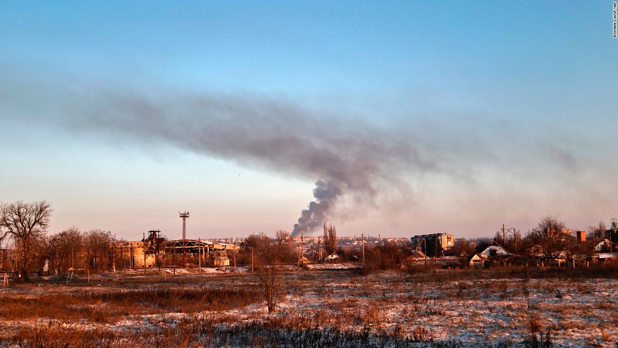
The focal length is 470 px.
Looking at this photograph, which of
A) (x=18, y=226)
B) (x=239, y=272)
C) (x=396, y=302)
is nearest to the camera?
(x=396, y=302)

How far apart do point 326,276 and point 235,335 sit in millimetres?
33858

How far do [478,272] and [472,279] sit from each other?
9.32 m

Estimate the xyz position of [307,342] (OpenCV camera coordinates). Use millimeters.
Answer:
(-38, 4515, 12477)

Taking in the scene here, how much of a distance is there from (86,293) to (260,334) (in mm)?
19305

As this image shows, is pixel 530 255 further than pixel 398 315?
Yes

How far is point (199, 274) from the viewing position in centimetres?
5856

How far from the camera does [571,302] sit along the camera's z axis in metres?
20.3

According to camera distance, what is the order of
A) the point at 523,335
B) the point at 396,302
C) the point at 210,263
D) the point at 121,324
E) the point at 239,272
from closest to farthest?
the point at 523,335
the point at 121,324
the point at 396,302
the point at 239,272
the point at 210,263

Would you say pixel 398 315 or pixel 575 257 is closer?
pixel 398 315

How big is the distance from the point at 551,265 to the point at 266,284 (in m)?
45.3

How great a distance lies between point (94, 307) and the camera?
21.6m

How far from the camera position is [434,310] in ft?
61.2

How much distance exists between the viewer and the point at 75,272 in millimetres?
61000

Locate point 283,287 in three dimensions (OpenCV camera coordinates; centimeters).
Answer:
(-177, 785, 3222)

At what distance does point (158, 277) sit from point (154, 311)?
3254 cm

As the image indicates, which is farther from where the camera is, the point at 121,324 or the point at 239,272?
the point at 239,272

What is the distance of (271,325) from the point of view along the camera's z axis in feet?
50.6

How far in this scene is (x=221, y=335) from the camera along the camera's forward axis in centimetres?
1384

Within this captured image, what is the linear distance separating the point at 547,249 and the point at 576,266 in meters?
6.39

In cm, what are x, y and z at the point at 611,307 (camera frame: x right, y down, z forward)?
(1188, 523, 1828)

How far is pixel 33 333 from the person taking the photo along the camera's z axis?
1331cm

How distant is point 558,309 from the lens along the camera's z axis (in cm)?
1775
